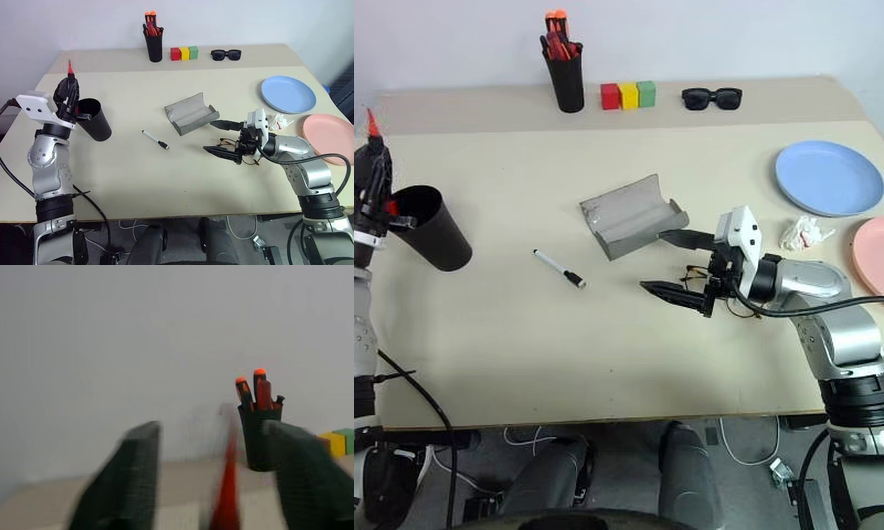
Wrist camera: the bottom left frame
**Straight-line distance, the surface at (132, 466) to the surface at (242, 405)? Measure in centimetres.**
Estimated: 50.1 centimetres.

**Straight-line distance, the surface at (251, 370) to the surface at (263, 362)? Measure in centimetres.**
Estimated: 3.4 centimetres.

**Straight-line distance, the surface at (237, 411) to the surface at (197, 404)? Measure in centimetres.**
Estimated: 9.4 centimetres.

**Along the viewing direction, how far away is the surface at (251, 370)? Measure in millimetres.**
Depth: 657 millimetres.

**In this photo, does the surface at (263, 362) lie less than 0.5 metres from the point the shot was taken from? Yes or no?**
no

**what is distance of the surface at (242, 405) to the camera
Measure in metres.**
It's about 0.554 metres away.

